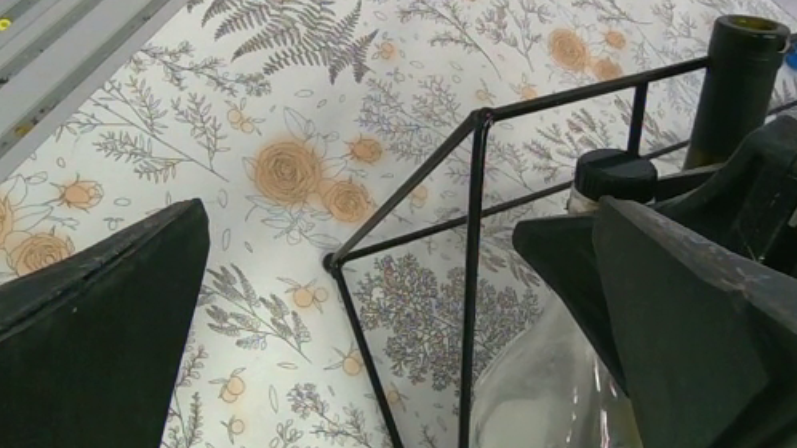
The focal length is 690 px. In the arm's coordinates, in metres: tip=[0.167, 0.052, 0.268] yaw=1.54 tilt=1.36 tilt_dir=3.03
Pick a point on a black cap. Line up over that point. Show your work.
Black cap: pixel (615, 175)
Spot straight below the gripper: (220, 370)
Error right in the image ≈ 0.096 m
Error up in the image ≈ 0.043 m
Image right, in the arm's axes = (cos(yaw), sin(yaw)) = (cos(1.54), sin(1.54)) = (0.031, 1.000)
Image up, in the arm's axes = (-sin(yaw), cos(yaw)) = (-1.000, 0.031)
Move = error right × image right + error up × image up = 0.096 × (0.031, 1.000) + 0.043 × (-1.000, 0.031) = (-0.040, 0.097) m
New position = tip + move = (0.167, 0.052) + (-0.040, 0.097) = (0.127, 0.149) m
Distance to move = √((-0.040)² + 0.097²) = 0.105 m
Lined up already (within 0.02 m)? 0.105 ≥ 0.02, so no
